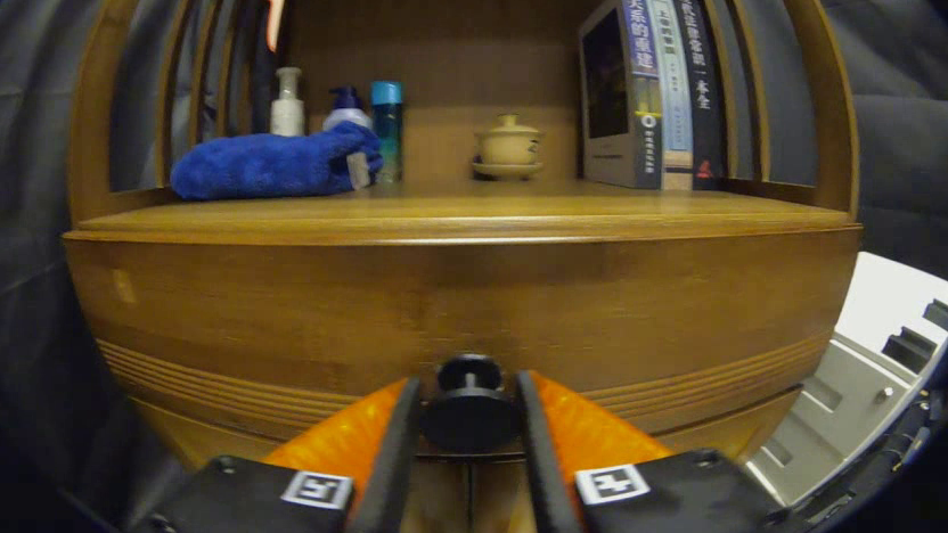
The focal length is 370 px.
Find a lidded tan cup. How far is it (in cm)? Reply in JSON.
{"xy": [508, 146], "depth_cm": 42.0}
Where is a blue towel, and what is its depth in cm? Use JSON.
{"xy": [271, 164], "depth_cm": 26.3}
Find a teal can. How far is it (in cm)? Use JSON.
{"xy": [386, 128], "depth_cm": 45.2}
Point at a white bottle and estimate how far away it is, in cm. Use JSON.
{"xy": [286, 103], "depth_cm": 44.7}
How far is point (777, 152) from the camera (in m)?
0.26
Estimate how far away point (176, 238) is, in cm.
15.3
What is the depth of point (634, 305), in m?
0.16
